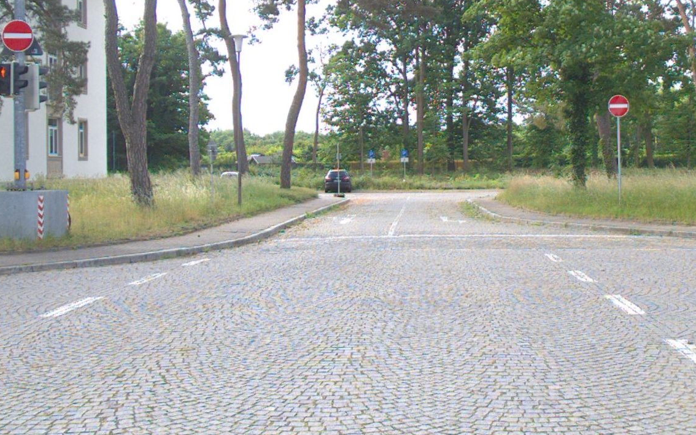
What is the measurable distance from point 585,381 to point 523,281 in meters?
6.20

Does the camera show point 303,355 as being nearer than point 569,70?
Yes

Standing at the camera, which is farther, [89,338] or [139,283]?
[139,283]

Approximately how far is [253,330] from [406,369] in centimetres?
251

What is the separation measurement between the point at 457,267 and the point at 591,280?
99.9 inches

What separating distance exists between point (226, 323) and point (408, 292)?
286cm

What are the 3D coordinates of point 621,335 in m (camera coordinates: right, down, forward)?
(2.47, 1.02, 8.85)

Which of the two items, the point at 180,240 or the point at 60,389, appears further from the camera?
the point at 180,240

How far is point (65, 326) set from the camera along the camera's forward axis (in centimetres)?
1000

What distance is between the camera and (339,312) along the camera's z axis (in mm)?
10661

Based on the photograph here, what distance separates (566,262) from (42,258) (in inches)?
371

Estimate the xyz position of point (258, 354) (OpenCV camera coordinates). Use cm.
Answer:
(-74, 108, 839)

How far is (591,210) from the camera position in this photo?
28249mm

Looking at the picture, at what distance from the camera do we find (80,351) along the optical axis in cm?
881

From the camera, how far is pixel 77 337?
9526 millimetres

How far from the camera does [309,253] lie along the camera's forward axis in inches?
727

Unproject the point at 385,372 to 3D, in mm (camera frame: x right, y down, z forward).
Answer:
(282, 1089, 7361)

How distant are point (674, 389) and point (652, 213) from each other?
65.6 ft

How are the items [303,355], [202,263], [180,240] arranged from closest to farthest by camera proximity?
[303,355] < [202,263] < [180,240]

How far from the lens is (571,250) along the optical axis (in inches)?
716

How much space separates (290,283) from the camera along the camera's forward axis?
13400 mm

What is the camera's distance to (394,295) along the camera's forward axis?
11.7 m

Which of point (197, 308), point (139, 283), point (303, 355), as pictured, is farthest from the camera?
point (139, 283)
